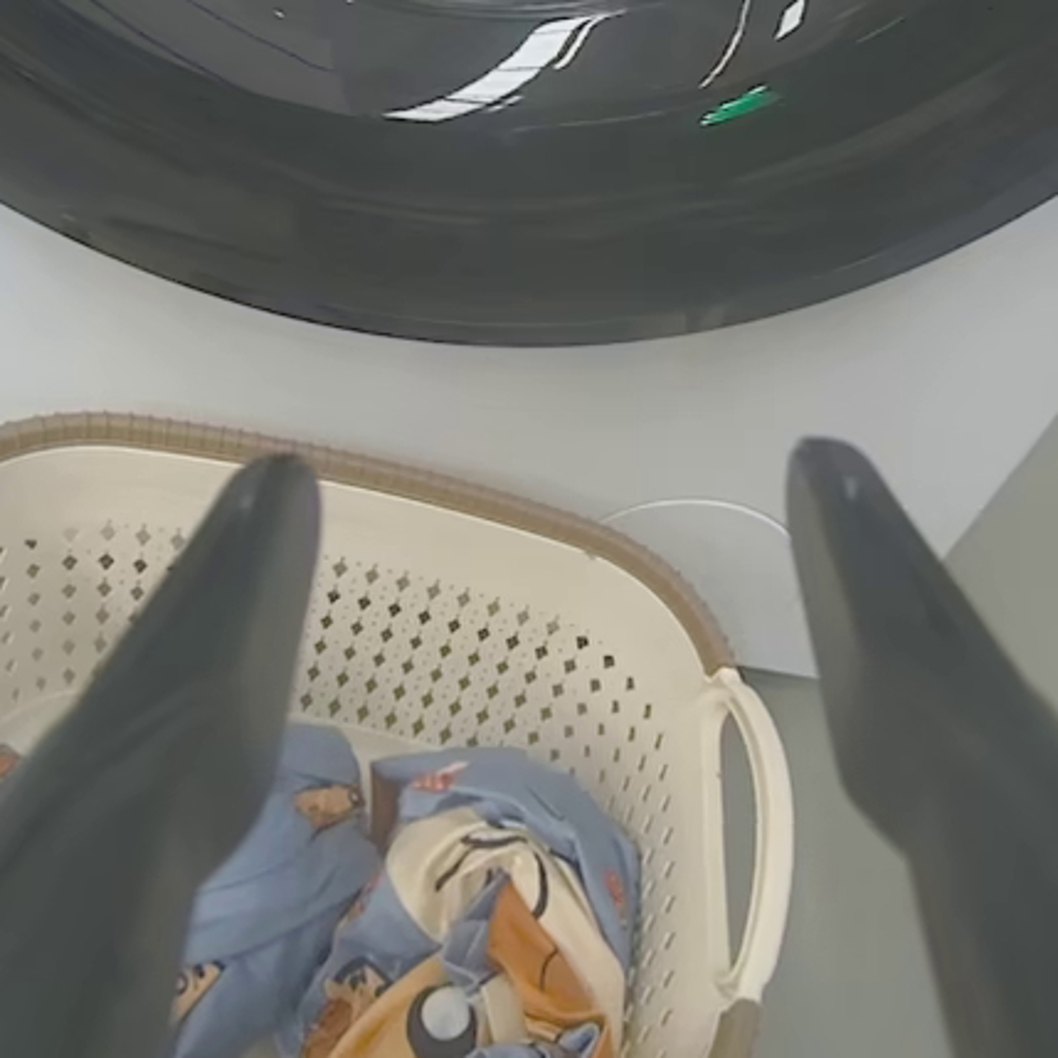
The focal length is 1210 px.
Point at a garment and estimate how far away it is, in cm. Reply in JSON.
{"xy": [450, 1046], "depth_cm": 36.6}
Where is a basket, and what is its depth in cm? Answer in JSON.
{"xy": [504, 632], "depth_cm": 48.6}
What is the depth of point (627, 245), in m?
0.360
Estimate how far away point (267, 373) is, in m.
0.448
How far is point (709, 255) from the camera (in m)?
0.359
